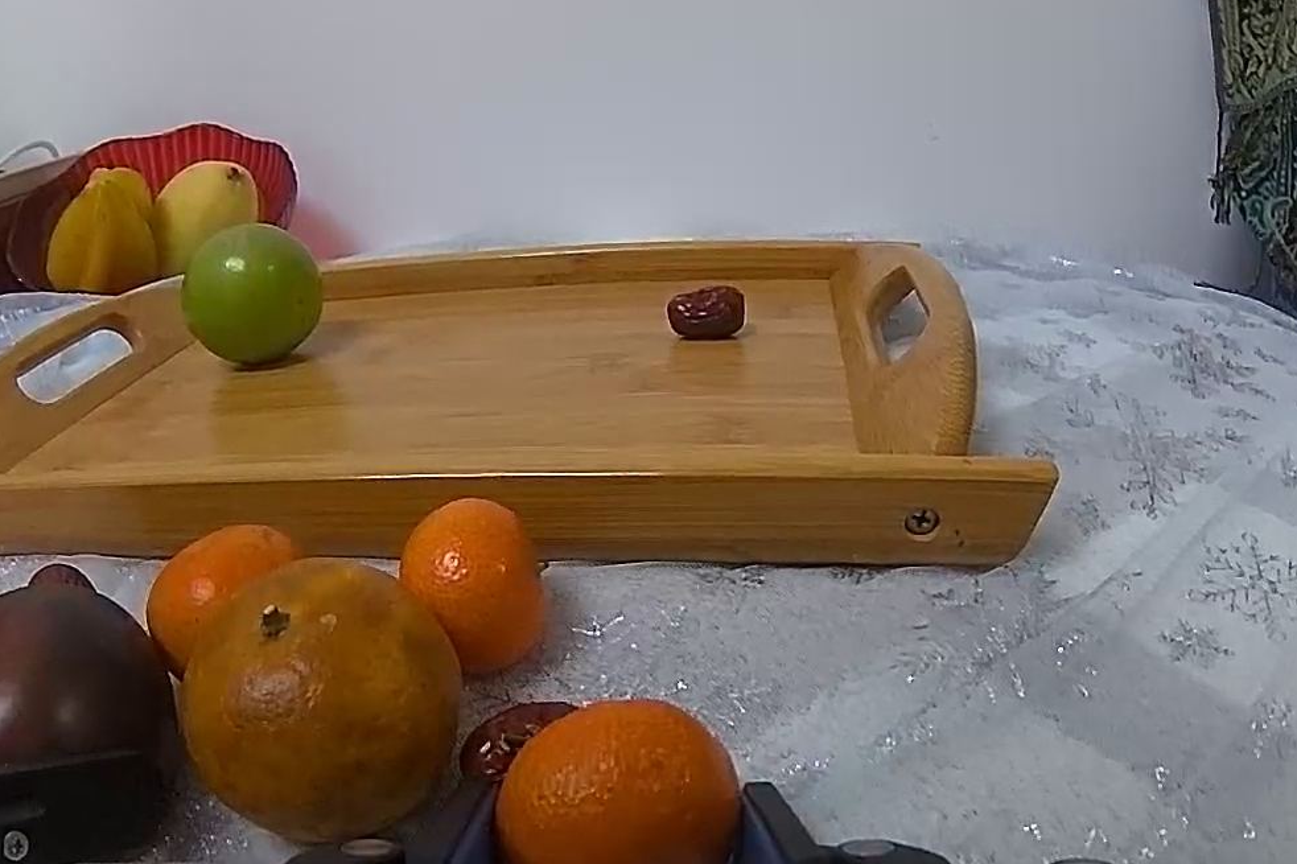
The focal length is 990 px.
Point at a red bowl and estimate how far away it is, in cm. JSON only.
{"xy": [23, 255], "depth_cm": 57.7}
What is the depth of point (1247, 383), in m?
0.343
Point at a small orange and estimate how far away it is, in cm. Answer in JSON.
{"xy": [470, 560], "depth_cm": 19.6}
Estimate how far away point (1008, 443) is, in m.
0.284
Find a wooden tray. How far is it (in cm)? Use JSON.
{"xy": [530, 381], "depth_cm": 33.5}
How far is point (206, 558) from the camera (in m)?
0.204
